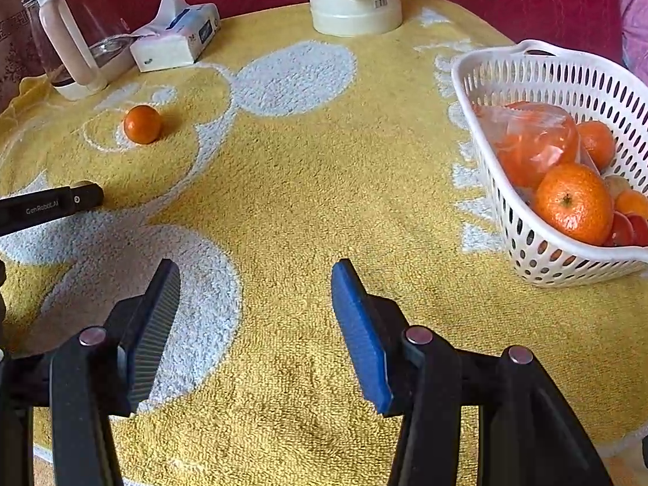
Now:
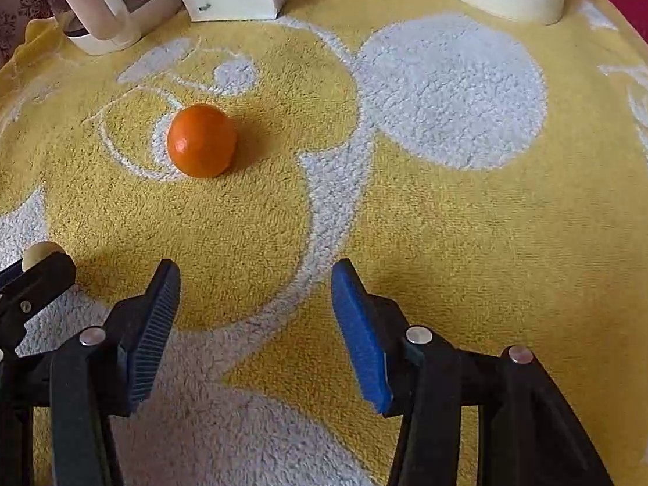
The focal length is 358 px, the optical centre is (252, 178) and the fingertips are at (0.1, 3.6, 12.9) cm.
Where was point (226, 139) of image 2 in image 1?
[156, 122]
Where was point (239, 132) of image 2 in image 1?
[164, 120]
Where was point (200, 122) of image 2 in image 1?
[141, 113]
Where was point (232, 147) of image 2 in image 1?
[159, 125]
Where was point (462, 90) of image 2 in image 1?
[294, 80]
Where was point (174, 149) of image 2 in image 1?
[128, 128]
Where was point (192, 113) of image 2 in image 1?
[137, 109]
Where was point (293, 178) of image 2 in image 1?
[191, 136]
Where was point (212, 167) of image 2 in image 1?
[148, 136]
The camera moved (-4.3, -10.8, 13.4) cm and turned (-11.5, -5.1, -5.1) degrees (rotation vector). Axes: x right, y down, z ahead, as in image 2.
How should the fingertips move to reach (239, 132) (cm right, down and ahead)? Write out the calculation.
Match in image 1: (164, 120)
Lens distortion: small
Corrected for the turn = (164, 120) rotated by (11.5, 5.1, 5.1) degrees = (202, 38)
Disparity in y = 38 - 132 = -94 px
Pixels from centre = 38 - 178 = -140 px
Depth = (focal length * move down - pixels from centre * move ahead) / disparity = (358 * (-10.8) - (-140) * 13.4) / (-94) = (-3866.4 - (-1876)) / (-94) = -1990.4 / (-94) = 21.2 cm
Right of the camera = (x - centre x) * depth / focal length = (239 - 252) * 21.2 / 358 = -0.8 cm
Down from the camera = (y - centre y) * depth / focal length = (132 - 178) * 21.2 / 358 = -2.7 cm
From the fingertips = (right, down, depth) - fingertips = (-0.8, -2.7, 21.2) - (0.1, 3.6, 12.9) = (-0.9, -6.3, 8.3) cm
Between the fingers? no
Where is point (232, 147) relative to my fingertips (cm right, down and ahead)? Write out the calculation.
Match in image 1: (159, 125)
Lens distortion: small
Corrected for the turn = (159, 125) rotated by (11.5, 5.1, 5.1) degrees = (197, 43)
Disparity in y = 43 - 147 = -104 px
Pixels from centre = 43 - 178 = -135 px
Depth = (focal length * move down - pixels from centre * move ahead) / disparity = (358 * (-10.8) - (-135) * 13.4) / (-104) = (-3866.4 - (-1809)) / (-104) = -2057.4 / (-104) = 19.8 cm
Right of the camera = (x - centre x) * depth / focal length = (232 - 252) * 19.8 / 358 = -1.1 cm
Down from the camera = (y - centre y) * depth / focal length = (147 - 178) * 19.8 / 358 = -1.7 cm
From the fingertips = (right, down, depth) - fingertips = (-1.1, -1.7, 19.8) - (0.1, 3.6, 12.9) = (-1.2, -5.3, 6.9) cm
Between the fingers? no
